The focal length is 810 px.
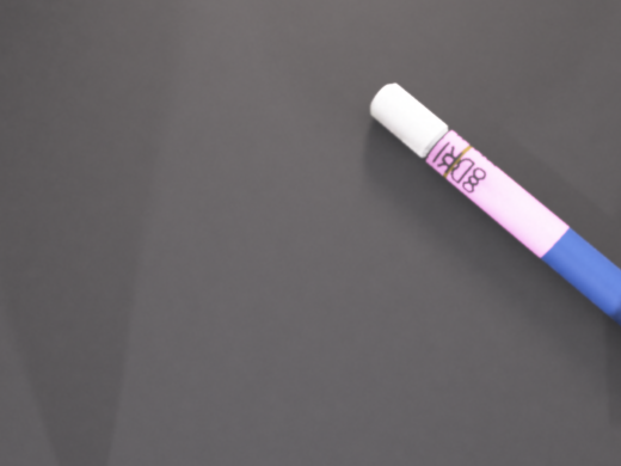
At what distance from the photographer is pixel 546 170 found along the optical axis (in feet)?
0.532

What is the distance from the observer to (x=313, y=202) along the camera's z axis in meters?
0.154

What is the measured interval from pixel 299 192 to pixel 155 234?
0.028 meters

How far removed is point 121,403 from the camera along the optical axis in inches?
5.33

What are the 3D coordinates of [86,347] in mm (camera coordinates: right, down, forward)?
(-38, 20, 138)

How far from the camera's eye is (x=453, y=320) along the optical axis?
5.81 inches

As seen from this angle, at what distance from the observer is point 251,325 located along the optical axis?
14.3cm

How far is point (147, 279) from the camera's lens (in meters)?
0.144

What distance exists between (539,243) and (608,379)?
0.027 m

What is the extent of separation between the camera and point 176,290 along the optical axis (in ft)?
0.473

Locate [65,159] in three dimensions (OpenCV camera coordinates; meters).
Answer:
(-0.046, -0.014, 0.152)

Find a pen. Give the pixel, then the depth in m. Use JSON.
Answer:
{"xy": [591, 274], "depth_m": 0.146}

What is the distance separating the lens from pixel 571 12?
17.9 cm
